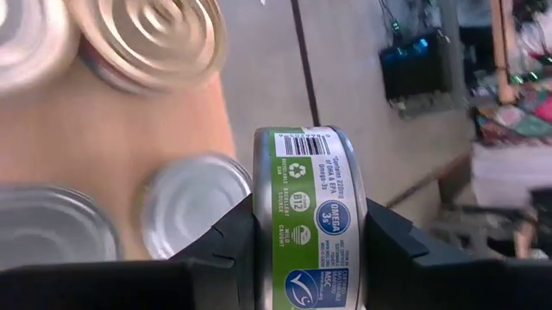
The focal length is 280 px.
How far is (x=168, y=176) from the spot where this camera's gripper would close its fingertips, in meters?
0.111

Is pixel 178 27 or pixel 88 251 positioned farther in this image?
pixel 178 27

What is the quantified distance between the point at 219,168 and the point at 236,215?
122mm

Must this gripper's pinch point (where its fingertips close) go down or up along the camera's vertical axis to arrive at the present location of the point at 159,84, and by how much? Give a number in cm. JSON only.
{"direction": "up", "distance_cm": 6.6}

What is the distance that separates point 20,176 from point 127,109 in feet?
0.228

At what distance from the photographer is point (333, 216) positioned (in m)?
0.079

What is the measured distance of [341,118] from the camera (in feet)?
6.889

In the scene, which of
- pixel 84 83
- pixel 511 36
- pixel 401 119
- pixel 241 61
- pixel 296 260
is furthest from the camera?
pixel 401 119

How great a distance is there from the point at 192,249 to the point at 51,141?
155mm

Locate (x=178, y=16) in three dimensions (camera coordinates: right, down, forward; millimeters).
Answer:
(-72, -97, 195)

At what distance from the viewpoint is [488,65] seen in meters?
2.236

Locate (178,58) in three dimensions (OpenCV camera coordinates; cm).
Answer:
(-7.2, -6.8, 19.7)

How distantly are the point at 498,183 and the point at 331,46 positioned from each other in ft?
10.635

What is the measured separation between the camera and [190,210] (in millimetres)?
184

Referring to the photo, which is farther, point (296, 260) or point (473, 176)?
point (473, 176)

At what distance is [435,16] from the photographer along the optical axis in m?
2.522

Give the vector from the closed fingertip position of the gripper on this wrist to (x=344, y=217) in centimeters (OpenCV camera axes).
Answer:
(0.8, -0.1, -2.9)

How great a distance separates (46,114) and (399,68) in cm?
267.5

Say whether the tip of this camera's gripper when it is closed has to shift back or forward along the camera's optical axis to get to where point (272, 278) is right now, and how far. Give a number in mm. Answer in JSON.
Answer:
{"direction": "back", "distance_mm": 32}

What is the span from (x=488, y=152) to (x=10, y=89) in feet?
15.946

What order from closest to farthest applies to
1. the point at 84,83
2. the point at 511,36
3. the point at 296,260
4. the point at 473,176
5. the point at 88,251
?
the point at 296,260 < the point at 88,251 < the point at 84,83 < the point at 511,36 < the point at 473,176

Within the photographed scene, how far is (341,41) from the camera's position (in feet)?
7.076

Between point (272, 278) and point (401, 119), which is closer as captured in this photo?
point (272, 278)

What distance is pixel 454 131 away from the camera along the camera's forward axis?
3.757 m

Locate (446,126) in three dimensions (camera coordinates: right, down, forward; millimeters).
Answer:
(2129, -375, 3581)

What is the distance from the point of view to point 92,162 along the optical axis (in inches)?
6.89

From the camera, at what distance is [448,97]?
2.435 m
